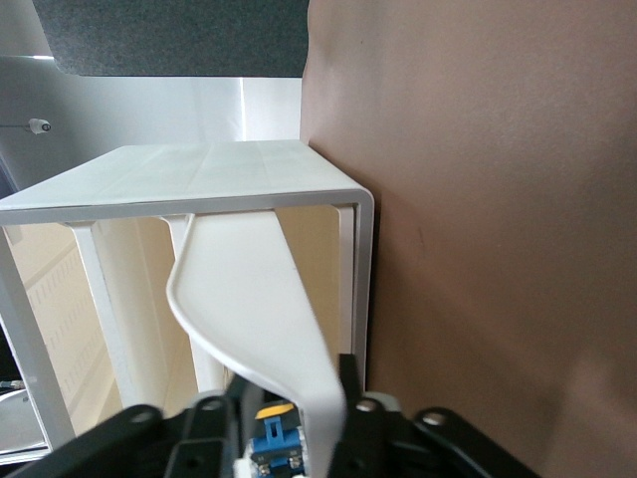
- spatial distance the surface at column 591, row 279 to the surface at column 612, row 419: 4 cm.
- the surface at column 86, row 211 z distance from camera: 27 cm.
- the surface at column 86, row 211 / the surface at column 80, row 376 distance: 20 cm.
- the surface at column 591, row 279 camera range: 12 cm.
